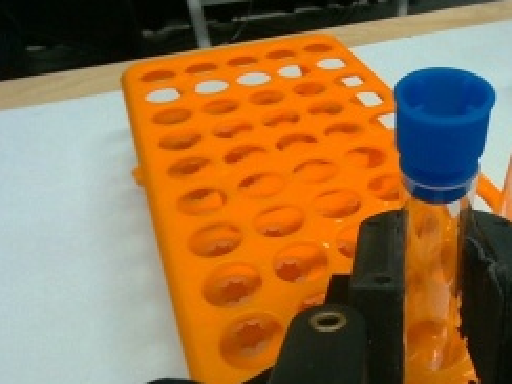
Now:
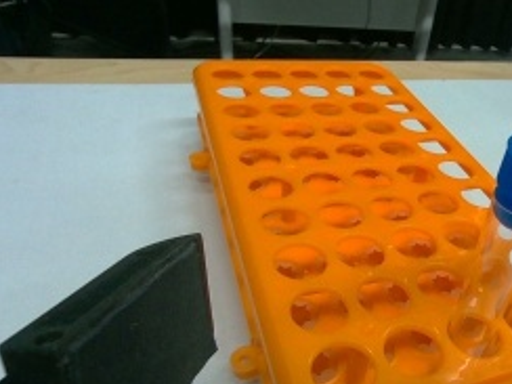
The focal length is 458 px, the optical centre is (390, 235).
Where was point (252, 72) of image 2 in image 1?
[186, 68]
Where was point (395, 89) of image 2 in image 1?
[346, 59]
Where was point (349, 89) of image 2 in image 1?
[293, 69]
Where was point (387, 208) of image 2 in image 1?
[332, 203]
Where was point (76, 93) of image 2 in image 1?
[16, 118]
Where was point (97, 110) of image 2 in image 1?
[39, 133]
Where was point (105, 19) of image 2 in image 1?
[75, 25]
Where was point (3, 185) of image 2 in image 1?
out of view
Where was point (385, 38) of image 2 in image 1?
out of view
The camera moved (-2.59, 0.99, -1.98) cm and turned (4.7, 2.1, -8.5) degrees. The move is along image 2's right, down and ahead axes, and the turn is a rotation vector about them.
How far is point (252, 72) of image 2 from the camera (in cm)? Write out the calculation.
In image 1: (186, 68)
Lens distortion: small
With the camera's turn undone = (186, 68) rotated by (-4.7, -2.1, 8.5) degrees = (196, 78)
Disparity in x = 196 − 252 = -56 px
Pixels from centre = 196 − 390 = -194 px
Depth = (focal length × move right − pixels from centre × move ahead) ÷ disparity = (458 × (-2.59) − (-194) × (-1.98)) ÷ (-56) = (-1186.22 − 384.12) ÷ (-56) = -1570.34 ÷ (-56) = 28.0 cm
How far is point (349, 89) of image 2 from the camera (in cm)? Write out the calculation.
In image 1: (293, 69)
Lens distortion: small
With the camera's turn undone = (293, 69) rotated by (-4.7, -2.1, 8.5) degrees = (301, 96)
Disparity in x = 301 − 349 = -48 px
Pixels from centre = 301 − 390 = -89 px
Depth = (focal length × move right − pixels from centre × move ahead) ÷ disparity = (458 × (-2.59) − (-89) × (-1.98)) ÷ (-48) = (-1186.22 − 176.22) ÷ (-48) = -1362.44 ÷ (-48) = 28.4 cm
